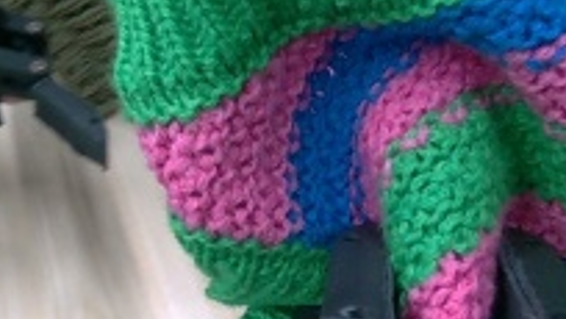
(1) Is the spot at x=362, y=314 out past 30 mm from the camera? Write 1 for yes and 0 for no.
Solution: 1
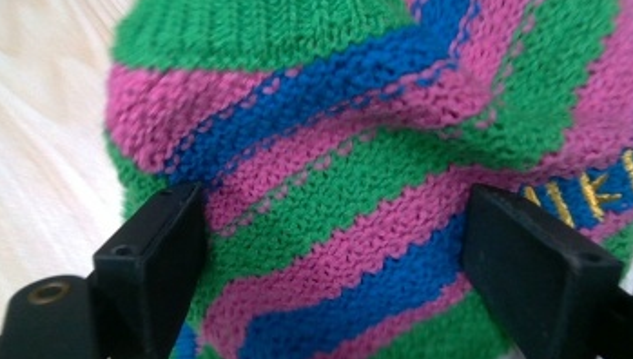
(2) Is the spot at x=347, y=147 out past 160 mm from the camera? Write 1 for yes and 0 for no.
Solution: 0
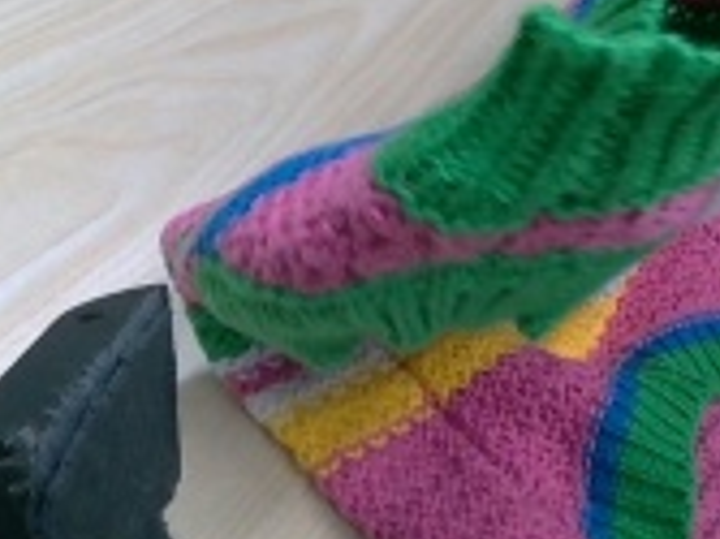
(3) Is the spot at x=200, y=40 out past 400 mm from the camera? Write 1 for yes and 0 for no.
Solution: 0
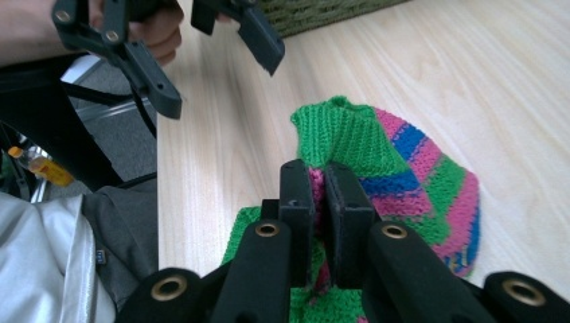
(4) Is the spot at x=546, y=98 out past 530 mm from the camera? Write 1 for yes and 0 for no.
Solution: 0
